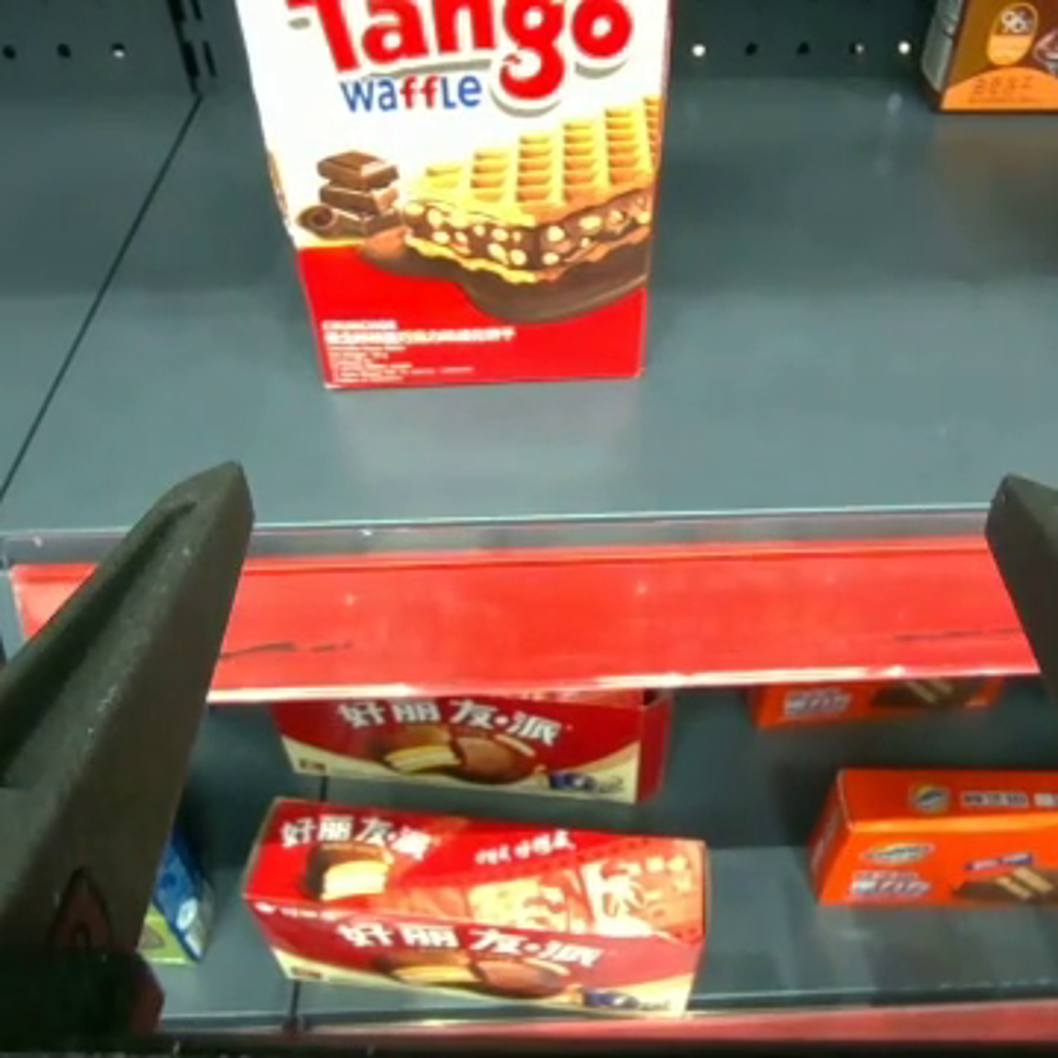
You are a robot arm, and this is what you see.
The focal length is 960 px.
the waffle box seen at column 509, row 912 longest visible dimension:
0.224 meters
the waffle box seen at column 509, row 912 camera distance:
0.466 meters
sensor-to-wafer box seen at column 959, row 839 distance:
0.524 meters
